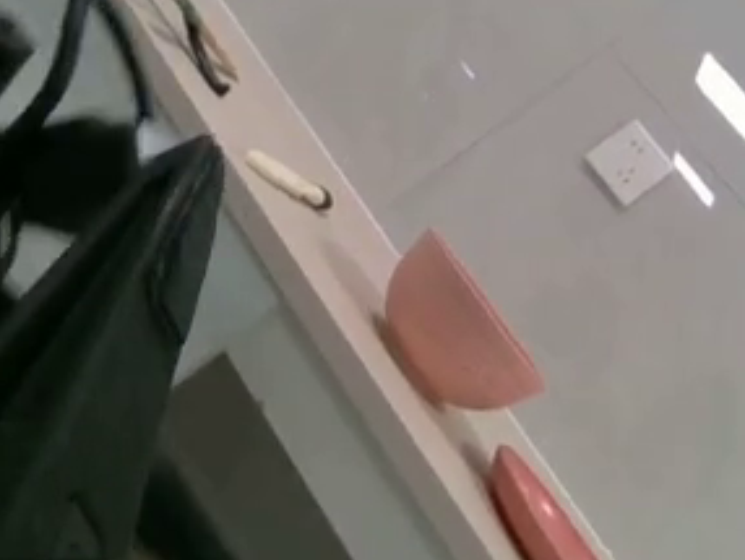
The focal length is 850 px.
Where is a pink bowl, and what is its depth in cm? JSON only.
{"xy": [462, 355], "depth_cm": 56.7}
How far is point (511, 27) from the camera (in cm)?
118.8
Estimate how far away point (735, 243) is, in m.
1.055
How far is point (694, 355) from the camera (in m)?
1.031
